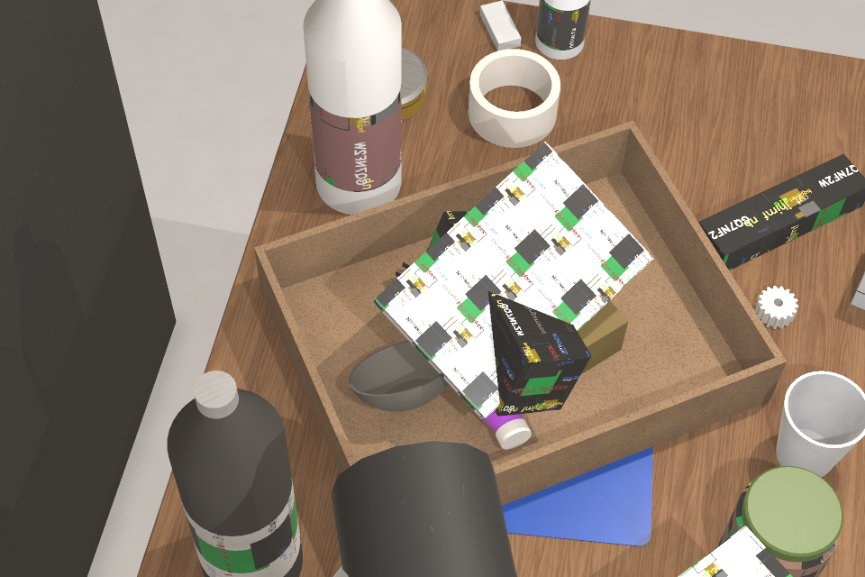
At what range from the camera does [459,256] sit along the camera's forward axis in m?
1.305

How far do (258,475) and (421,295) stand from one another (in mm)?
277

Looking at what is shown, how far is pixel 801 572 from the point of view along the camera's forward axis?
118.8cm

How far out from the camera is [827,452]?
128.2cm

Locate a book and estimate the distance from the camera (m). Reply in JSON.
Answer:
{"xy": [517, 260], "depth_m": 1.309}

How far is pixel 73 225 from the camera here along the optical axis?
1.885m

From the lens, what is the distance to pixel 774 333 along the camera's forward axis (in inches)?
56.53

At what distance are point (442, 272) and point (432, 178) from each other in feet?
0.817

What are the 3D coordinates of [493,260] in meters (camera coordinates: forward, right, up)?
(1.307, 0.054, 0.025)

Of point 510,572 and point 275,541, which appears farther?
point 275,541

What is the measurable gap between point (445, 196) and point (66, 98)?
58.5cm

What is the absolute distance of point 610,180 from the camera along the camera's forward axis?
1.528 meters

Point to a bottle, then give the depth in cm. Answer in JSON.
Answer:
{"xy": [235, 481], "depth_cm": 107.8}

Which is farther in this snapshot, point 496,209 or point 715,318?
point 715,318

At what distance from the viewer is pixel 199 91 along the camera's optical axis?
2.731 metres

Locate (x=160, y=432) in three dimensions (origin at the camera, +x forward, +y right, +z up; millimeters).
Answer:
(2353, -431, -228)

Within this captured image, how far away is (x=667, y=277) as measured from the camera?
146.5 centimetres

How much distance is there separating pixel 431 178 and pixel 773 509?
0.526 m

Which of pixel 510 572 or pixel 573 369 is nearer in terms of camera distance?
pixel 510 572
